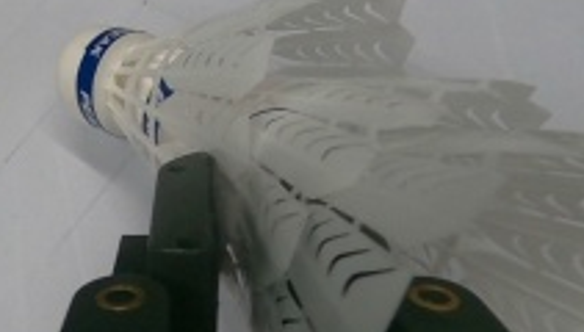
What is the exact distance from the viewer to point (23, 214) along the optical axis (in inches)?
5.67

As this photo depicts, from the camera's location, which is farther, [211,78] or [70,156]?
[70,156]

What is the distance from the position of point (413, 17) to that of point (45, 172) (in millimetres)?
103

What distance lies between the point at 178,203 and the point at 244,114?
0.098 ft

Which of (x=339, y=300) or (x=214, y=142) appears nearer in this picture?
(x=339, y=300)

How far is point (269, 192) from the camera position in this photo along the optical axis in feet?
0.323

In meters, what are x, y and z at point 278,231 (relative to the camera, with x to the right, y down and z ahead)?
(-0.002, 0.010, 0.092)

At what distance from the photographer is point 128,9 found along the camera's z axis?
172 mm

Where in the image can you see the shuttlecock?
(303, 120)

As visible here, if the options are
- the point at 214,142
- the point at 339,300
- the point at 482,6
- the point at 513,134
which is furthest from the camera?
the point at 482,6

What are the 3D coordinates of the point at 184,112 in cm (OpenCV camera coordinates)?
(-2.2, -1.1, 12.2)

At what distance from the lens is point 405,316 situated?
74 mm

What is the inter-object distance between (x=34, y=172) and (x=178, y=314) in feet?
0.310

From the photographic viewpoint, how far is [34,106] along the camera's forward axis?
159 mm

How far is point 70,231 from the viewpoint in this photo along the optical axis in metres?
0.141

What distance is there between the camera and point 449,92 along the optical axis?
0.467 ft

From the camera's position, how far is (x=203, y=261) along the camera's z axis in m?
0.076
